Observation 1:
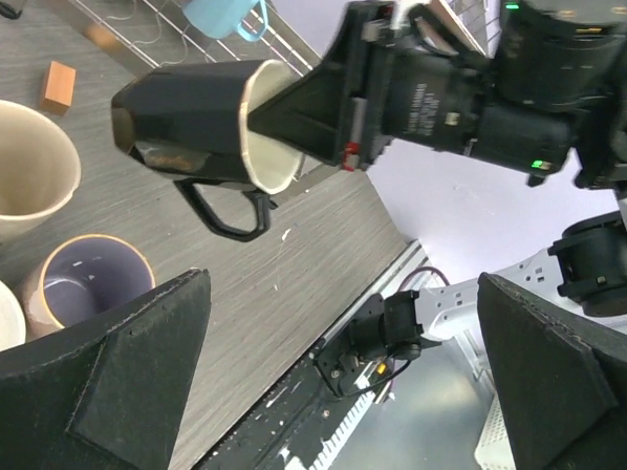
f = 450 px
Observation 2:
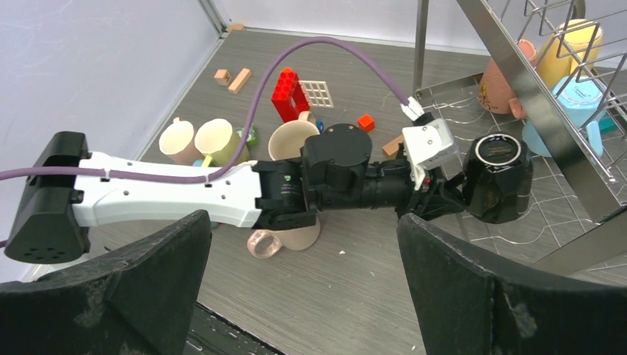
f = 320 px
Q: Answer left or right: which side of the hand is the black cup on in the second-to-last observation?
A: left
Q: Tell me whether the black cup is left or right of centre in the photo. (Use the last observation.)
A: right
